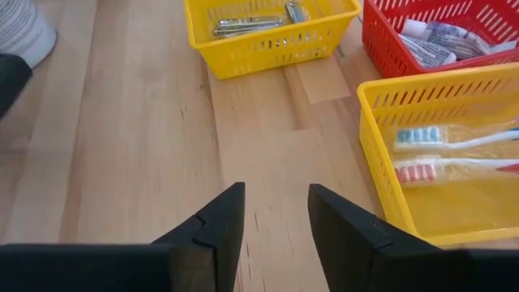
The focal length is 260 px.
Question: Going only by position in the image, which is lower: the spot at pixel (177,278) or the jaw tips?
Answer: the spot at pixel (177,278)

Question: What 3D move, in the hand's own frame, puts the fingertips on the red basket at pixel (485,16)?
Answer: right: 229 mm, then up: 87 mm, then forward: 210 mm

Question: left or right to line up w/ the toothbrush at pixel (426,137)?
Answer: right

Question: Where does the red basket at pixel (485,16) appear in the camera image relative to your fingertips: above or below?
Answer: above

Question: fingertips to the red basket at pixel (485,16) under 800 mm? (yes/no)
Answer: yes

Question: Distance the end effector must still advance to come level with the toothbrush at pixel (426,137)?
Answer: about 96 mm

